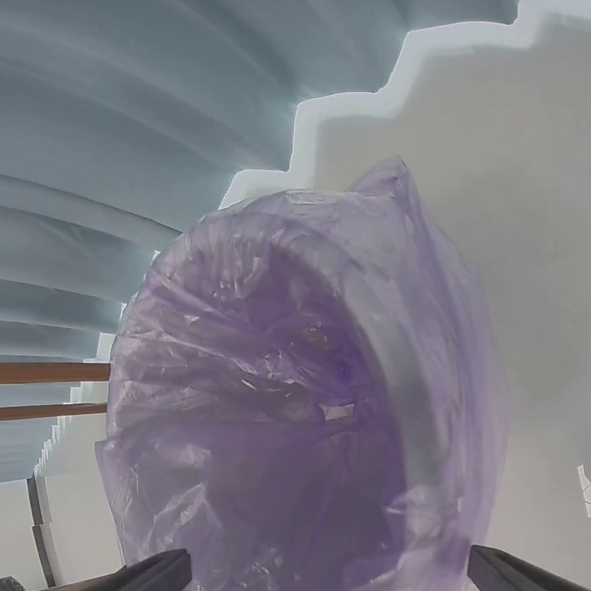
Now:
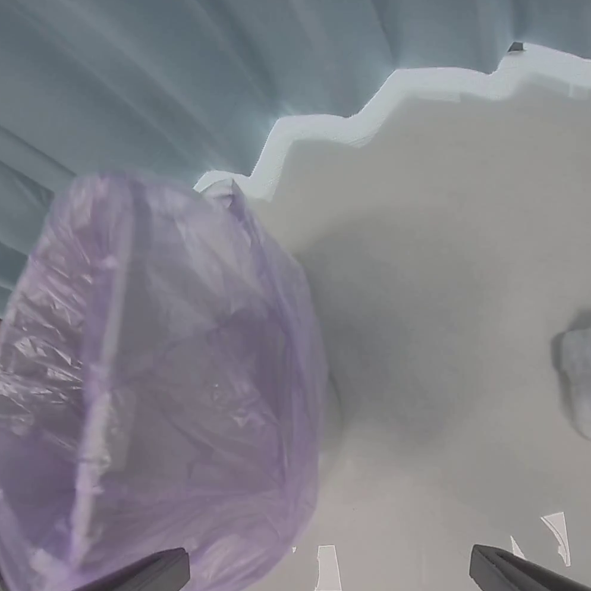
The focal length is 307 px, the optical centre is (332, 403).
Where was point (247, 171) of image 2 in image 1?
[283, 165]
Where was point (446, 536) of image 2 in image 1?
[552, 502]
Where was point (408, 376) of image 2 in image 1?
[500, 354]
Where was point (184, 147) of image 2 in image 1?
[209, 153]
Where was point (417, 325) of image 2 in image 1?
[501, 303]
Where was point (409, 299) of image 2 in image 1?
[489, 277]
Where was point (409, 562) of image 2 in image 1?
[519, 529]
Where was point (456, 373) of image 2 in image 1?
[547, 347]
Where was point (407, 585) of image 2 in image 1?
[518, 550]
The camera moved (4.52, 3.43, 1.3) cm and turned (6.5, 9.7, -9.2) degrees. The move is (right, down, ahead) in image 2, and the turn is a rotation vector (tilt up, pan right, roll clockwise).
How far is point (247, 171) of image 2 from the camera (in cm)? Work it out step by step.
Match in image 1: (283, 165)
Lens distortion: too large to triangulate
Depth by eye ≈ 38.4 cm
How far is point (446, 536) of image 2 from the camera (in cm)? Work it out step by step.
Match in image 1: (552, 502)
Lens distortion: too large to triangulate
Depth by eye ≈ 25.1 cm
